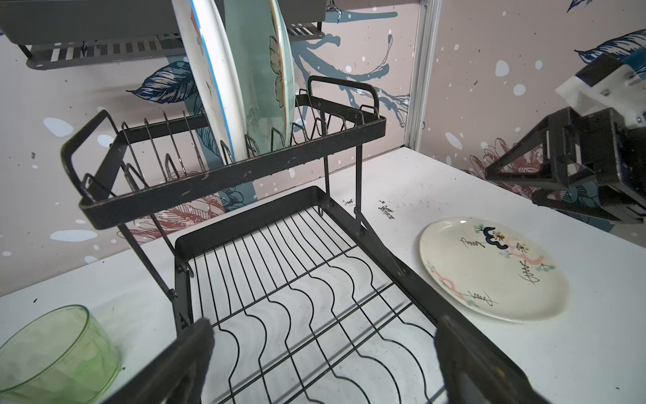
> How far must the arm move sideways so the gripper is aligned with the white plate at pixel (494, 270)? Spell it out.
right two hundred eighty-one millimetres
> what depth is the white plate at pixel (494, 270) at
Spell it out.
three hundred sixty-four millimetres
